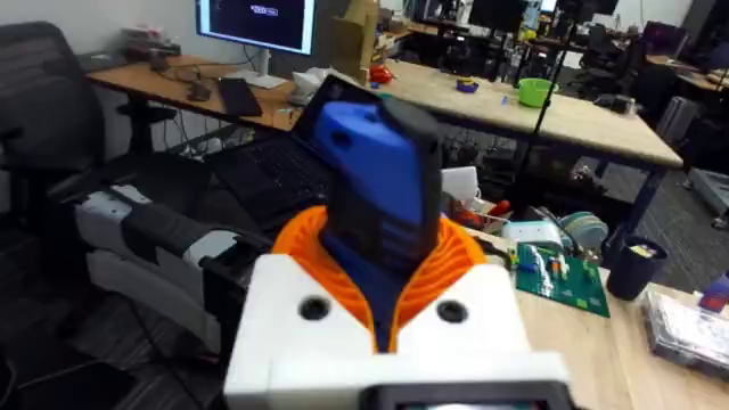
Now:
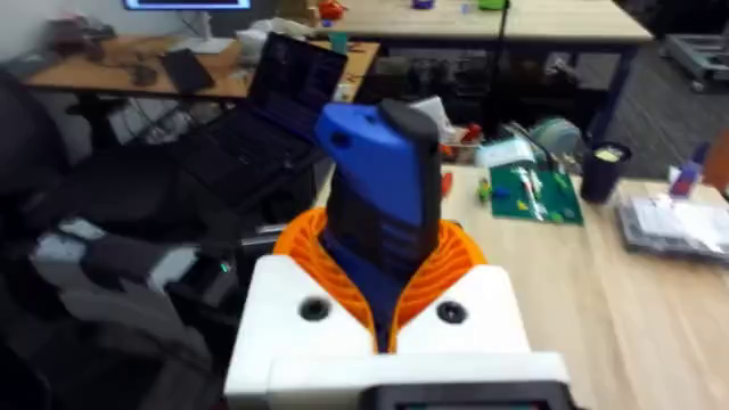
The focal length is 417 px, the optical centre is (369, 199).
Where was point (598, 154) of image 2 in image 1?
[632, 247]
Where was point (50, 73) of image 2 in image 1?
[113, 73]
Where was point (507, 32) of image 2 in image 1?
[543, 127]
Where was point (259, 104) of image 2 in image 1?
[301, 136]
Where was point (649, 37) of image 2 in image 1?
[679, 162]
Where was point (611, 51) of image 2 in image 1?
[639, 168]
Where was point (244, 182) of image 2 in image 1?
[274, 202]
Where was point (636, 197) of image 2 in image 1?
[665, 300]
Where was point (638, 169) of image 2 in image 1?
hidden
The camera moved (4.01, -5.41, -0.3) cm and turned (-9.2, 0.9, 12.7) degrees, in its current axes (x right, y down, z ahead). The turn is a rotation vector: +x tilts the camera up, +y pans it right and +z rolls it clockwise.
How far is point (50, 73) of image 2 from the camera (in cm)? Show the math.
In image 1: (113, 73)
Lens distortion: small
With the camera's turn undone = (113, 73) rotated by (9.2, -0.9, -12.7) degrees = (59, 60)
Shift in y = 60 - 73 = -13 px
Pixels from centre = 60 - 199 = -139 px
Depth = (focal length × move down - pixels from centre × move ahead) / shift = (417 × (-5.41) - (-139) × (-0.3)) / (-13) = (-2255.97 - 41.7) / (-13) = -2297.67 / (-13) = 176.7 cm
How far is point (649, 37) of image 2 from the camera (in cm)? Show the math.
In image 1: (679, 162)
Lens distortion: small
With the camera's turn undone = (679, 162) rotated by (9.2, -0.9, -12.7) degrees = (658, 25)
Shift in y = 25 - 37 = -12 px
Pixels from centre = 25 - 199 = -174 px
Depth = (focal length × move down - pixels from centre × move ahead) / shift = (417 × (-5.41) - (-174) × (-0.3)) / (-12) = (-2255.97 - 52.2) / (-12) = -2308.17 / (-12) = 192.3 cm
